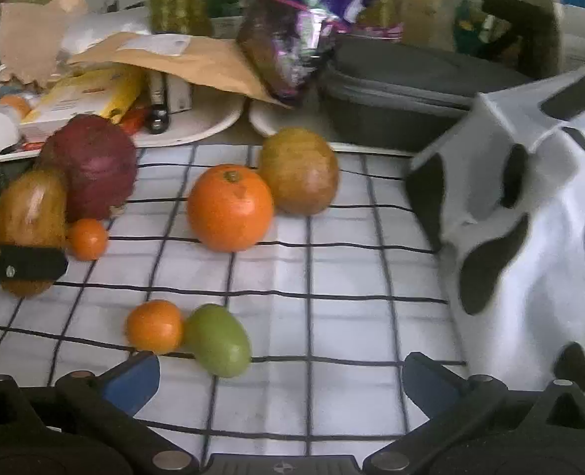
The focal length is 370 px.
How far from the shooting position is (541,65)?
301 mm

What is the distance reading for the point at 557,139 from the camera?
0.171 meters

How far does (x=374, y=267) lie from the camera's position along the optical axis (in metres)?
0.220

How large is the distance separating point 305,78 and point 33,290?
0.893 ft

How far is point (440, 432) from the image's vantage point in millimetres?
62

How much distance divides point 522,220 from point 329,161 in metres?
0.122

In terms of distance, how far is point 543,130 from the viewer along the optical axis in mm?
178

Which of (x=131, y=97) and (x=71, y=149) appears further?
(x=131, y=97)

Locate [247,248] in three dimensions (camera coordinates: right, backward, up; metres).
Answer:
(-0.027, -0.218, -0.006)

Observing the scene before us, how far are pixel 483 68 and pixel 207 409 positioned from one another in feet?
1.107

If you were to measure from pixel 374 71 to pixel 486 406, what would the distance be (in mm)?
244

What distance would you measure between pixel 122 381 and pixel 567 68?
429 millimetres

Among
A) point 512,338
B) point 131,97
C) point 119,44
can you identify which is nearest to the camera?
point 512,338

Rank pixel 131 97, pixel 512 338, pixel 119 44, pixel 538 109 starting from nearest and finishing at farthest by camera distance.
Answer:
pixel 512 338, pixel 538 109, pixel 119 44, pixel 131 97

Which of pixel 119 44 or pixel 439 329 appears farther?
pixel 119 44

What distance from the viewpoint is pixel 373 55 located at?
0.908ft

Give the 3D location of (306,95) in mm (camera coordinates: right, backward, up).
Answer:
(14, -324, 130)

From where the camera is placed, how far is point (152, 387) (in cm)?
10.9

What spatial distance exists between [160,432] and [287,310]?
0.302 feet

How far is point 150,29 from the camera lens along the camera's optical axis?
14.28 inches

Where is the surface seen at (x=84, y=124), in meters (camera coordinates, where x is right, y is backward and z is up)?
(-0.136, -0.209, 0.077)

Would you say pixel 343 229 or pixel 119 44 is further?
pixel 119 44

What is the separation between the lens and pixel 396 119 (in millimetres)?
254
